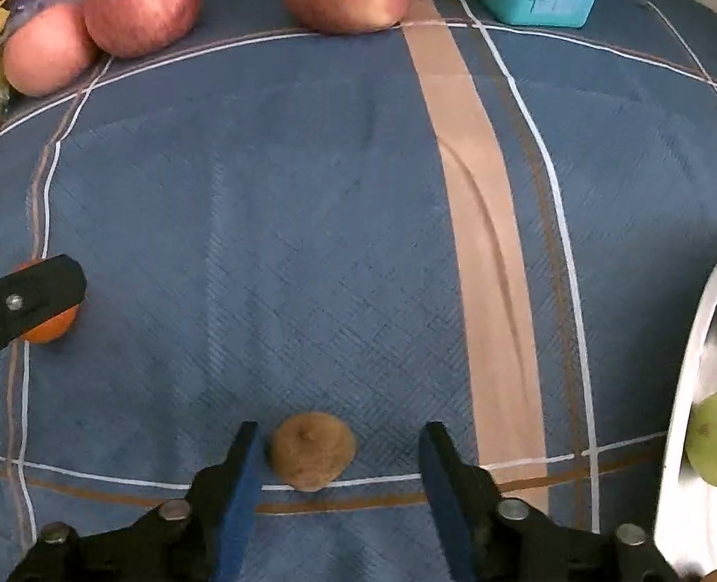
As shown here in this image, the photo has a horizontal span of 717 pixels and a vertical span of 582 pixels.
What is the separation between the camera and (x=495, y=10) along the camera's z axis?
0.666 feet

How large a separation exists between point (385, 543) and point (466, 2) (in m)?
0.29

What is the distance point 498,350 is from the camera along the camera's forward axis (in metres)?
0.14

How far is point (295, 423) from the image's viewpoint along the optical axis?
0.401 ft

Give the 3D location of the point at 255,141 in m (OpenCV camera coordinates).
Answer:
(-0.044, -0.066, 0.169)

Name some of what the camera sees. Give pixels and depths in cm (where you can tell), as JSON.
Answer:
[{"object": "mandarin", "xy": [50, 329]}, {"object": "metal bowl", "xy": [695, 336]}, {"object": "small brown kiwi-like fruit", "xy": [313, 450], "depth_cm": 11.7}]

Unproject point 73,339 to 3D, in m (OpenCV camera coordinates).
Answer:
(-0.122, 0.019, 0.146)

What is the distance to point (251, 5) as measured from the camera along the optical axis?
219 mm

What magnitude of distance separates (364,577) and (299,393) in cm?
6.9

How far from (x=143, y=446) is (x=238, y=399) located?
4.4 centimetres

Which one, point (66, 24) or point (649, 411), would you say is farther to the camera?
point (66, 24)

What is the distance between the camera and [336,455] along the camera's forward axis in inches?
4.69

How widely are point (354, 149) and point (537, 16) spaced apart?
0.16 metres

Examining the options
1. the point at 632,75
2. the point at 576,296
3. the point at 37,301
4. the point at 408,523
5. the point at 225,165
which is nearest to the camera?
the point at 37,301

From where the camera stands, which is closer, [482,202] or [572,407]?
[572,407]

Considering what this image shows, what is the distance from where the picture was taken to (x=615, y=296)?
14.2cm

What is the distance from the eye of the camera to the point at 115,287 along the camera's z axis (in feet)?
0.50

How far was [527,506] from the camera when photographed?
75mm
